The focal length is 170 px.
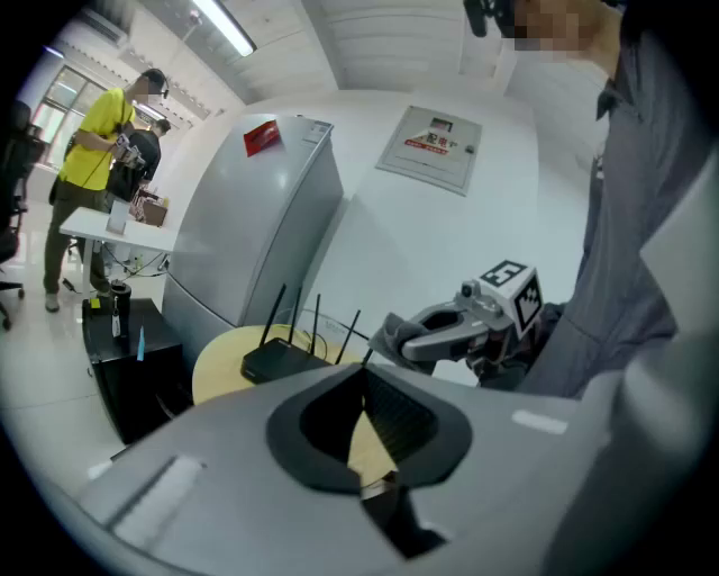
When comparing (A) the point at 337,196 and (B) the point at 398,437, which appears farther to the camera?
(A) the point at 337,196

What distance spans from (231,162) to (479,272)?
1.137m

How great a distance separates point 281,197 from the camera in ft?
1.654

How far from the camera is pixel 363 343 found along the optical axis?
2.399ft

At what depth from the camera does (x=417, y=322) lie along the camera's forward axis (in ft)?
0.706

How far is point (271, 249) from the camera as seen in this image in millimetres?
570

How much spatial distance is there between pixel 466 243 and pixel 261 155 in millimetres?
910

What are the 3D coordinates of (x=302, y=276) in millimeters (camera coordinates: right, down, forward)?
(-362, -65, 1017)

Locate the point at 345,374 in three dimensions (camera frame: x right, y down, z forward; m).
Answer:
(-0.009, 0.051, 0.093)

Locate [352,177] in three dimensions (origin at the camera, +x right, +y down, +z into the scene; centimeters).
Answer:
(-6.0, -73.5, 102.1)

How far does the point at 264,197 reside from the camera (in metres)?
0.504

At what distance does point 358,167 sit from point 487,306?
1.193 metres

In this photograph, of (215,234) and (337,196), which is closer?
(215,234)

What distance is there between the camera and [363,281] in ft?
2.494

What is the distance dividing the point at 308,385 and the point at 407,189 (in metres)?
0.866

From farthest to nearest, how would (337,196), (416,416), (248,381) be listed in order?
(337,196)
(248,381)
(416,416)

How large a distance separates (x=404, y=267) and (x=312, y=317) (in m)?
0.499

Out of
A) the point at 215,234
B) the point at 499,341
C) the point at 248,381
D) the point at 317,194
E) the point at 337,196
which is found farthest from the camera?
the point at 337,196

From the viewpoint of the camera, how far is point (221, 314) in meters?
0.528

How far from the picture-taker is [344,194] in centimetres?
102.6

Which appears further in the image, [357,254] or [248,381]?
[357,254]

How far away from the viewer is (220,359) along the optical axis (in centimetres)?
32.4

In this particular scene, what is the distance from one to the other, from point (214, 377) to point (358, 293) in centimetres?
60.4
